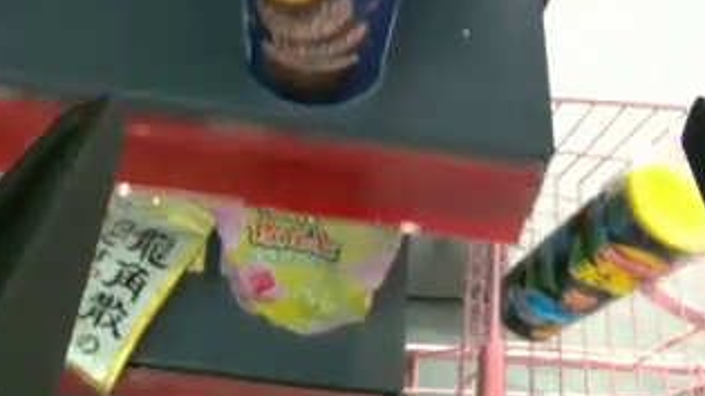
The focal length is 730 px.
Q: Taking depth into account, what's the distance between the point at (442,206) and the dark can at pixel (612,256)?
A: 8.3 inches
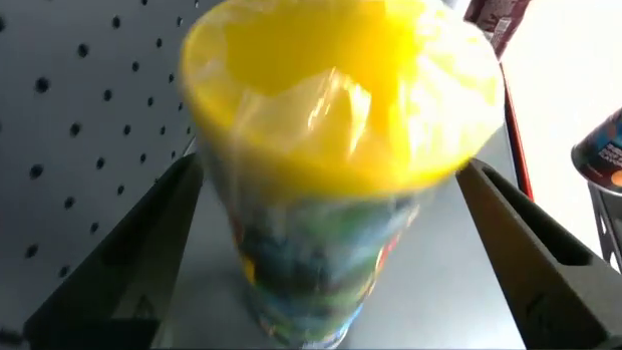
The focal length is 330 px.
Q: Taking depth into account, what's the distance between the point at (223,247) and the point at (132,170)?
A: 3.6 inches
